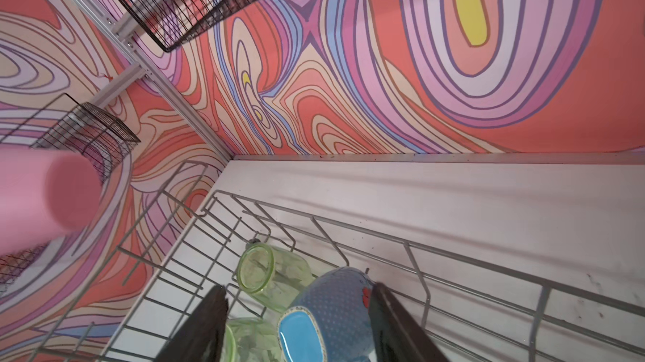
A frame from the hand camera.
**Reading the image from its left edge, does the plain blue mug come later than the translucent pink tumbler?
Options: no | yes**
yes

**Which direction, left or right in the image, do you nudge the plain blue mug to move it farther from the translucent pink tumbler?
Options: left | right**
right

